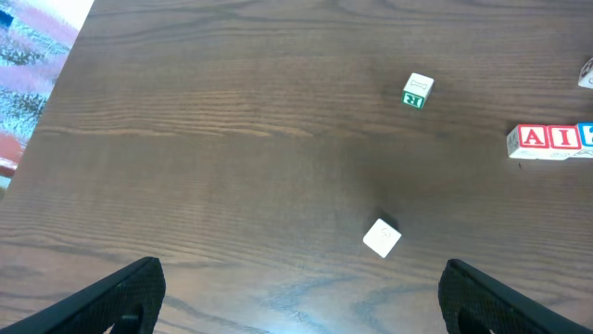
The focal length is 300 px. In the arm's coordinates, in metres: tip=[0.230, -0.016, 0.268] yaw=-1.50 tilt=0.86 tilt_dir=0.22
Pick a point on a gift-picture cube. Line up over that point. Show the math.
Gift-picture cube: at (528, 142)
Where the gripper would land: (338, 285)
Error right in the image: about 0.222 m
Error up in the image: about 0.150 m
Image right, in the arm's axes = (cos(yaw), sin(yaw)) = (cos(-1.50), sin(-1.50)) = (0.071, -0.997)
Image up, in the arm's axes = (-sin(yaw), cos(yaw)) = (0.997, 0.071)
Move = error right * image right + error up * image up = 0.222 * (0.071, -0.997) + 0.150 * (0.997, 0.071) = (0.165, -0.211) m
New position = tip + move = (0.230, -0.016) + (0.165, -0.211) = (0.395, -0.227) m
Distance to move = sqrt(0.165^2 + (-0.211)^2) = 0.268 m
Lined up before moving (within 0.02 m)? 0.268 >= 0.02, so no
